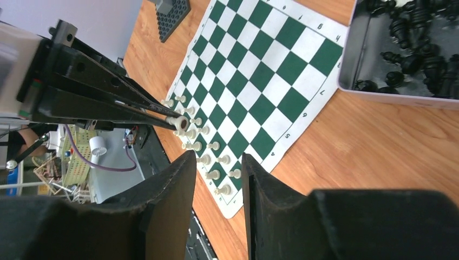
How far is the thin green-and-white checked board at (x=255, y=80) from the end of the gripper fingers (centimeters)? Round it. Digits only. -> 25
